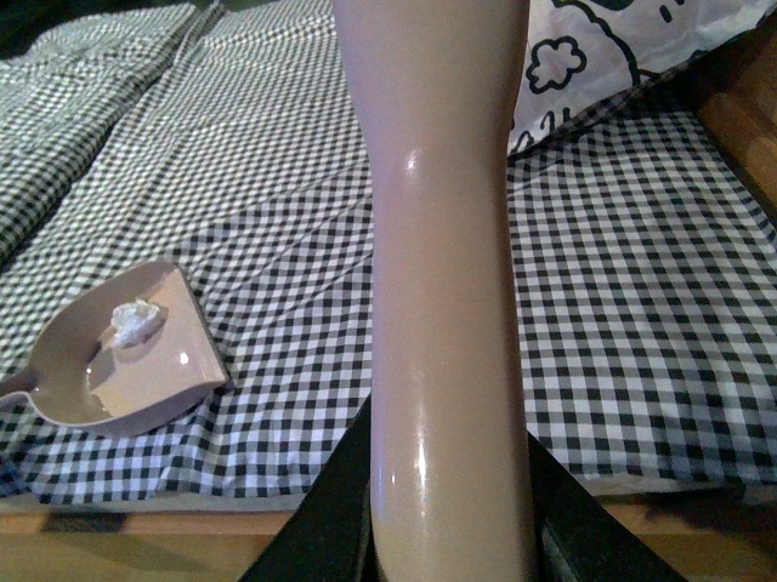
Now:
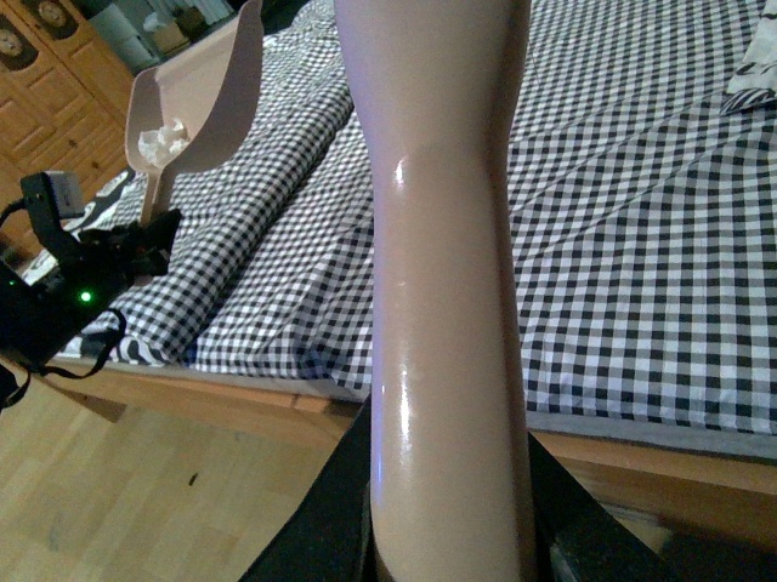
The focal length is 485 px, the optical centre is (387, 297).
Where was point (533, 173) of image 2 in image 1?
[274, 235]
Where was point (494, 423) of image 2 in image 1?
on the gripper
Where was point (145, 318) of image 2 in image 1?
out of view
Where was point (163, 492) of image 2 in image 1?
out of view
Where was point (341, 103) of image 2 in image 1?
[78, 151]
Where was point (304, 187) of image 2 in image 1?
[25, 249]
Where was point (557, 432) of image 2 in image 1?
hidden
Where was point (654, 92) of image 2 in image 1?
hidden
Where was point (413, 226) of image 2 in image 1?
moved
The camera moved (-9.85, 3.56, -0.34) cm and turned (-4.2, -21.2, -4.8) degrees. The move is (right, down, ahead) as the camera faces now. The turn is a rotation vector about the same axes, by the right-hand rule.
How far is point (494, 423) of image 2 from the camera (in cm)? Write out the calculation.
Match in image 1: it moves with the camera, so can't triangulate
Depth by eye ≈ 6.8 cm
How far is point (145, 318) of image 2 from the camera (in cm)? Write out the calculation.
Match in image 1: out of view, so can't triangulate
Depth by eye ≈ 73.1 cm
